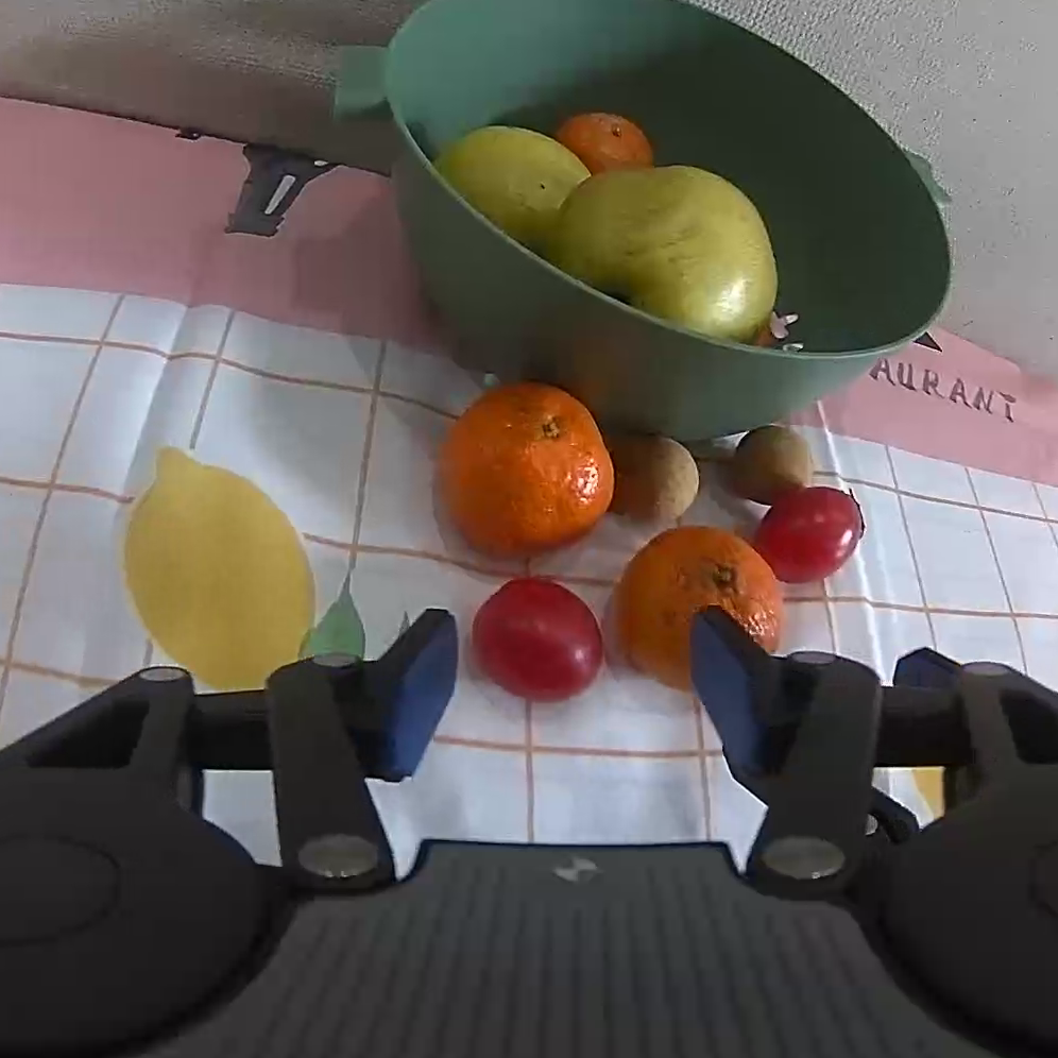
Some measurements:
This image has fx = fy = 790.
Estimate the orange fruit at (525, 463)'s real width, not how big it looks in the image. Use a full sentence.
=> The breadth of the orange fruit at (525, 463) is about 0.044 m.
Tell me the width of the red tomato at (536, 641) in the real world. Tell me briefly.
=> Edge to edge, the red tomato at (536, 641) spans 0.032 m.
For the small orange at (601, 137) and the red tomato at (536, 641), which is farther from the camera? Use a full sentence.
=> Ranking the small orange at (601, 137) and the red tomato at (536, 641) by depth, the farther comes out as the small orange.
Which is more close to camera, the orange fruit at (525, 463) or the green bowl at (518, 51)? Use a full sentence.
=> Comparing the orange fruit at (525, 463) and the green bowl at (518, 51), the smaller distance from the camera belongs to the orange fruit.
